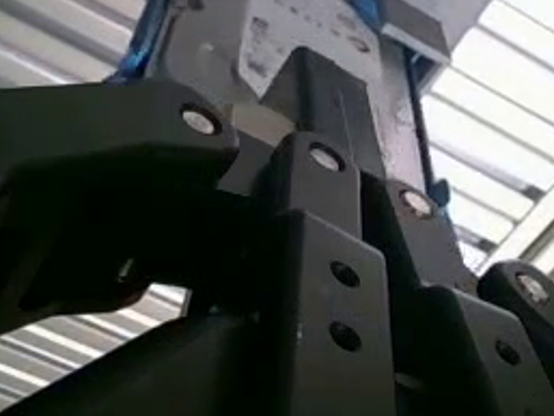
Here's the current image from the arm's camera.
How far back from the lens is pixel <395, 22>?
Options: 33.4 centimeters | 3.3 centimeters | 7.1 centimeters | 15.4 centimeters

33.4 centimeters

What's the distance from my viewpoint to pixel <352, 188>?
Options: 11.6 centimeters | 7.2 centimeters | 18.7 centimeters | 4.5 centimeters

11.6 centimeters

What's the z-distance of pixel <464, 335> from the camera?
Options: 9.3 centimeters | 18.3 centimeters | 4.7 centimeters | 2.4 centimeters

9.3 centimeters

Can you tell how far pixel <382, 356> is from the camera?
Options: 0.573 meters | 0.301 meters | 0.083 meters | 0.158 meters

0.083 meters

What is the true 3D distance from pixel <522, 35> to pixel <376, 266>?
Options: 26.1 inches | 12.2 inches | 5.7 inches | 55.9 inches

12.2 inches

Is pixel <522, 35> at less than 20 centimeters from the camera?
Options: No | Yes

No

